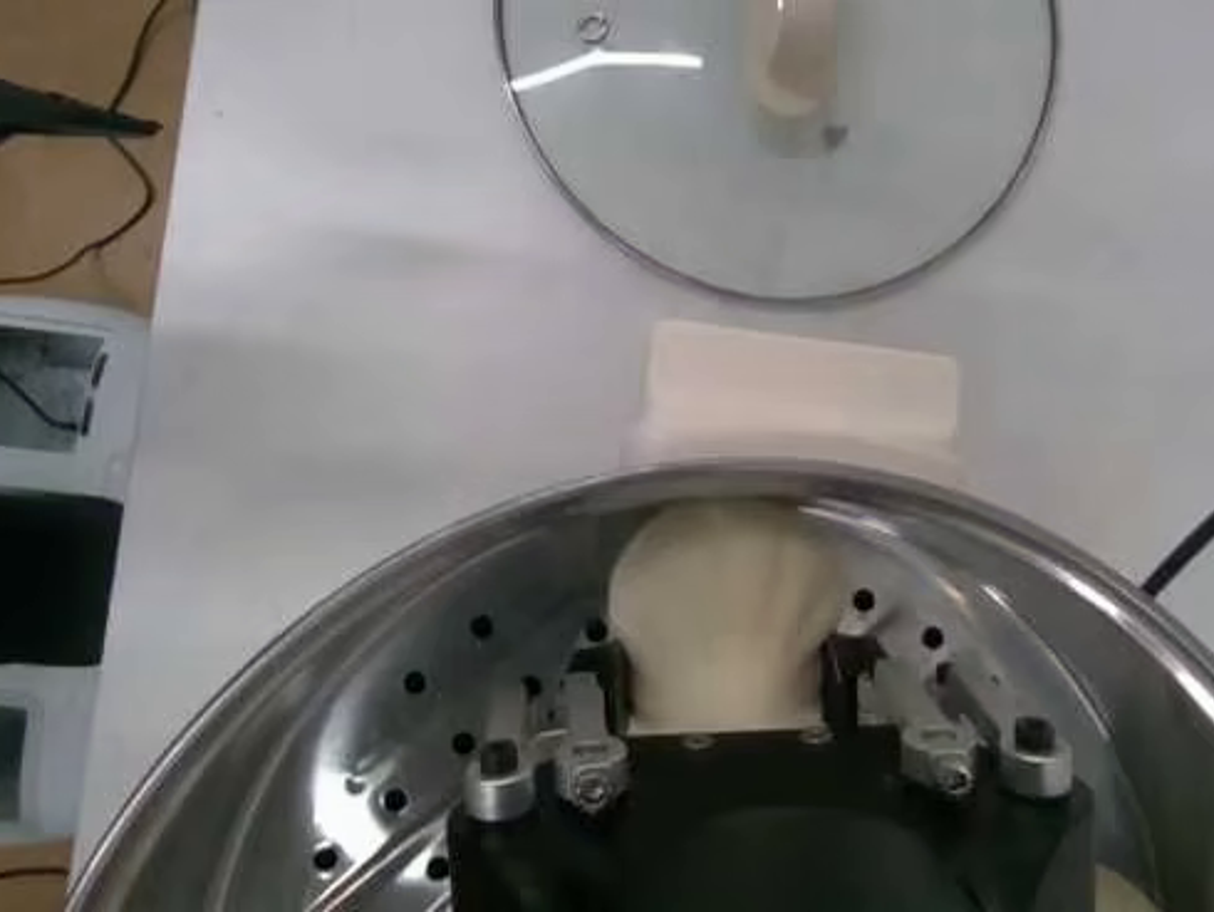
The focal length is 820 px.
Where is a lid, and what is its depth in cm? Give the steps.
Pixel: (786, 140)
Endpoints: (538, 149), (1031, 149)
Size in the image = 1031 − 538 = 493 px
Real size ≈ 23.9 cm
Depth = focal length × real size ÷ size in the image = 820 × 23.9 ÷ 493 = 39.8 cm
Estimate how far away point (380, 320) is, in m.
0.38
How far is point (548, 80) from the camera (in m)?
0.38
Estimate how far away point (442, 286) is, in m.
0.39
